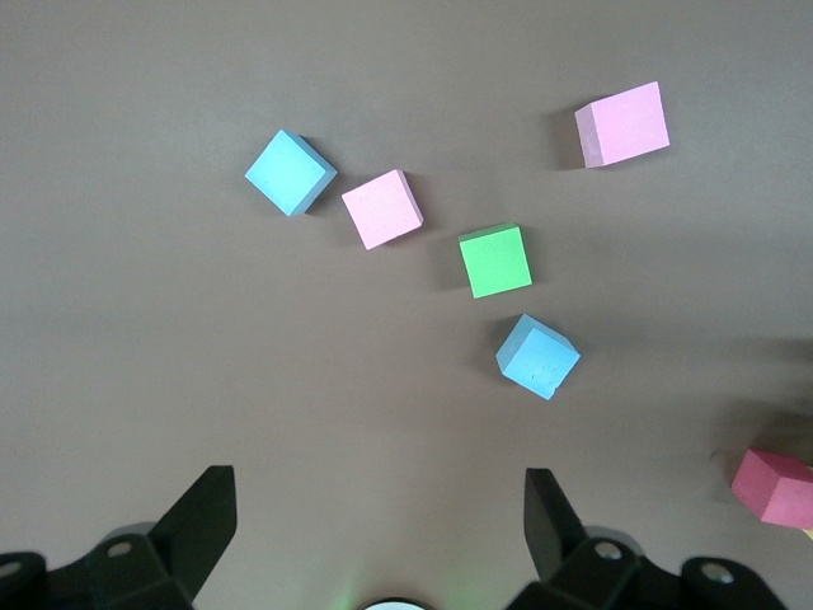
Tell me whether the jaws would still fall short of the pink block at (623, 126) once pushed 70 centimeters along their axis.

No

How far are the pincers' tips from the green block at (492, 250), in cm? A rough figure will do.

36 centimeters

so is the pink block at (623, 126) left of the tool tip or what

No

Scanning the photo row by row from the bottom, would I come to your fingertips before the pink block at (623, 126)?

Yes

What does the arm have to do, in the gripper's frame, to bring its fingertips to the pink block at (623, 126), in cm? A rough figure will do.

Right: 21 centimeters, up: 21 centimeters, forward: 31 centimeters

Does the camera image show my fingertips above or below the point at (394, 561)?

Above

